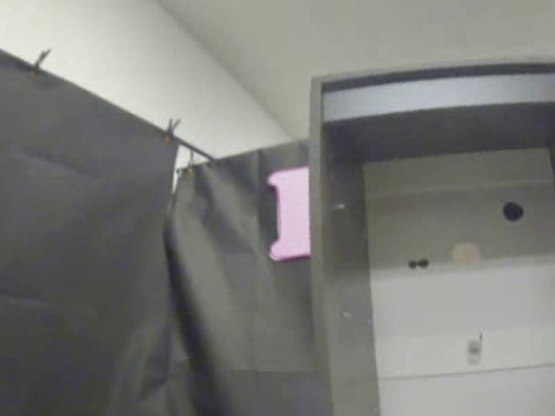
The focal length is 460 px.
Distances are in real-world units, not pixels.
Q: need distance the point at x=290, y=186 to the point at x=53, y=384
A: Straight-line distance, the point at x=290, y=186 to the point at x=53, y=384: 0.933m.
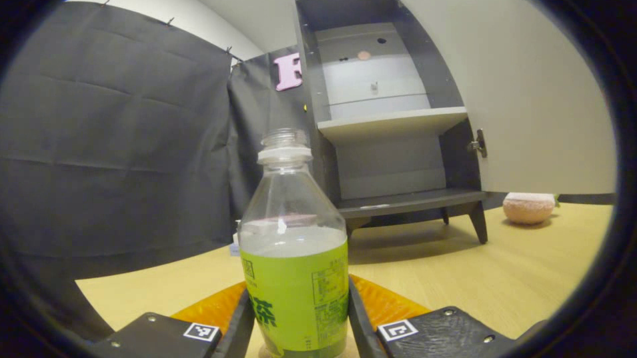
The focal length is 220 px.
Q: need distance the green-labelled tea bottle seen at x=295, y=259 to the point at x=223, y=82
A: Straight-line distance, the green-labelled tea bottle seen at x=295, y=259 to the point at x=223, y=82: 1.579m.
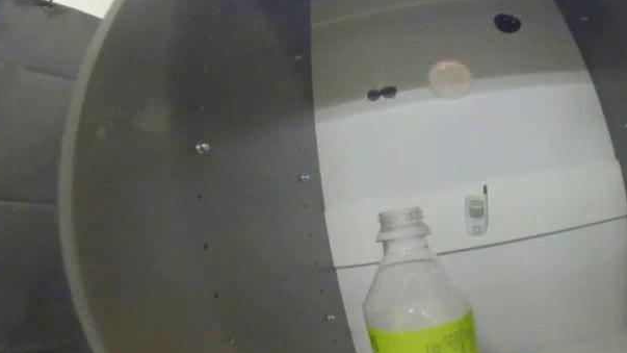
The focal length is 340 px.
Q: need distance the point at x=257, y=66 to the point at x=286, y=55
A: Straight-line distance, the point at x=257, y=66 to the point at x=286, y=55: 0.080m.
